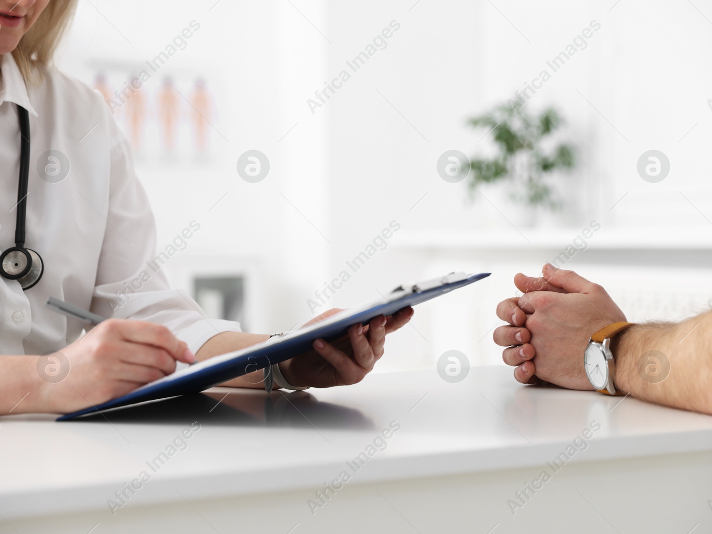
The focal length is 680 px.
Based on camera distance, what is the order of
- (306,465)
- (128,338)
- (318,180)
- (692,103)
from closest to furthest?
(306,465) < (128,338) < (692,103) < (318,180)

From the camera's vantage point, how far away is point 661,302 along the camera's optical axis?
213 cm

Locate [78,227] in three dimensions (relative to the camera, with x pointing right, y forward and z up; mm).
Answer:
(-447, 1091, 64)

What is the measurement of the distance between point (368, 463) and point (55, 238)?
75 cm

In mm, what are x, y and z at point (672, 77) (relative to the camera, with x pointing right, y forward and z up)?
(1139, 2441, 680)

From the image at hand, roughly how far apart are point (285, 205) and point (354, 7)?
4.18ft

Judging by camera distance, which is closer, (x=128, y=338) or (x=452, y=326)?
(x=128, y=338)

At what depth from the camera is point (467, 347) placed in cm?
309

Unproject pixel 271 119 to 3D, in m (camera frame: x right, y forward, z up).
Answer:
(-0.54, 4.33, 0.94)

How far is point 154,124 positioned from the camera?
13.0 ft

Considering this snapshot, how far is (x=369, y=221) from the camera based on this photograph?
3.82 m

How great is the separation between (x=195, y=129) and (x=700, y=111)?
2.80m

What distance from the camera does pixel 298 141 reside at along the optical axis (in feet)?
13.5

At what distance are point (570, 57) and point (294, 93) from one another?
1733 mm

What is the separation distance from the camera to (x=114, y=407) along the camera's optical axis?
69 centimetres

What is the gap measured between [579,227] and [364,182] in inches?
49.6

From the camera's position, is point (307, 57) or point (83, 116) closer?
point (83, 116)

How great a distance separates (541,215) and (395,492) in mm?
2924

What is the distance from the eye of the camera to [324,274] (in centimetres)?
377

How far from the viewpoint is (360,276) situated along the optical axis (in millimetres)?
3762

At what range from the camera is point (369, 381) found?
90cm

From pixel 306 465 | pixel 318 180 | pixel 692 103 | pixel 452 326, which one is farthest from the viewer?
pixel 318 180

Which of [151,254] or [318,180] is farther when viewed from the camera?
[318,180]
